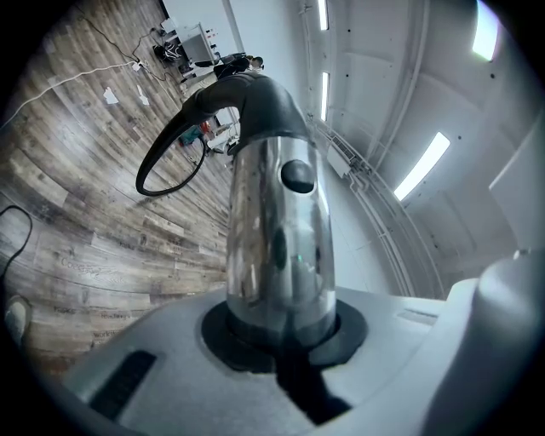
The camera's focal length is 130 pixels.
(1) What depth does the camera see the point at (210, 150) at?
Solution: 7.5 ft
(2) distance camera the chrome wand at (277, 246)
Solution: 0.2 ft
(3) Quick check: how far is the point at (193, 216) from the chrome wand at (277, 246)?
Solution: 5.0 ft
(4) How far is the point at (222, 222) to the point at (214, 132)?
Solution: 8.3 ft
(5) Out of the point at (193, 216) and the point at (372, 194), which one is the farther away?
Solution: the point at (372, 194)
